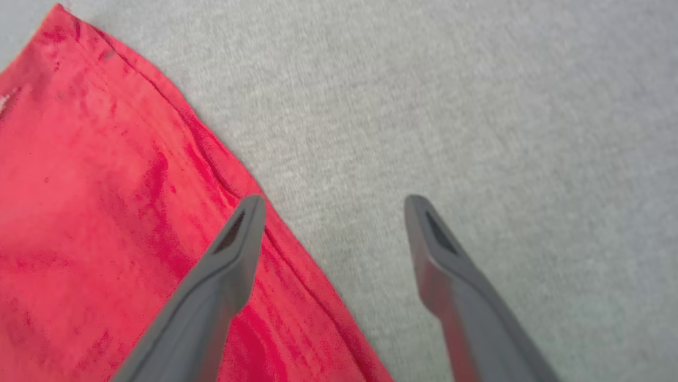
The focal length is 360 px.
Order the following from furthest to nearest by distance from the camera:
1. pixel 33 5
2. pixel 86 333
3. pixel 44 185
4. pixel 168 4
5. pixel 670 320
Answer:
pixel 33 5 → pixel 168 4 → pixel 44 185 → pixel 86 333 → pixel 670 320

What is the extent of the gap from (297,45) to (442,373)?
0.167 meters

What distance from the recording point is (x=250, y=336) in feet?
0.482

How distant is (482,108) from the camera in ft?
0.517

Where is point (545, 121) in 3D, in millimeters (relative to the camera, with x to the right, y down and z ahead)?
(87, -30, 151)

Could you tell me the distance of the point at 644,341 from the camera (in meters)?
0.123

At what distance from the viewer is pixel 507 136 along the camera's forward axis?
0.499ft

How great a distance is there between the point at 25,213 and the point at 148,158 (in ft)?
0.234

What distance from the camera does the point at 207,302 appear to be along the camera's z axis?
7.0cm

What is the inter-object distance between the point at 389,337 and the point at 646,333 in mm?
90

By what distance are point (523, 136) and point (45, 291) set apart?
225 mm

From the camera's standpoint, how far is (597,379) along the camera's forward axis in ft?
0.405

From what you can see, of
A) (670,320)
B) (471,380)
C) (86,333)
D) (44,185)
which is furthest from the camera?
(44,185)

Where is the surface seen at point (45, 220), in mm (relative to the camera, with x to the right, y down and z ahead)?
(-147, 15, 171)

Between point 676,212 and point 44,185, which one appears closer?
point 676,212

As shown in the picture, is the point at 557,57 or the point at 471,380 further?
the point at 557,57

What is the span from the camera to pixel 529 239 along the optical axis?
0.458 ft

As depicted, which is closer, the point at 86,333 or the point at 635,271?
the point at 635,271

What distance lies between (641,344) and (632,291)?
18mm

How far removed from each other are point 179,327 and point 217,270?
15mm

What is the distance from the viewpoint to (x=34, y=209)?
6.91 inches

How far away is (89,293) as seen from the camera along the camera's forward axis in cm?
15.7

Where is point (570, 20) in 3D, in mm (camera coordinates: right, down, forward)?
(108, -80, 164)
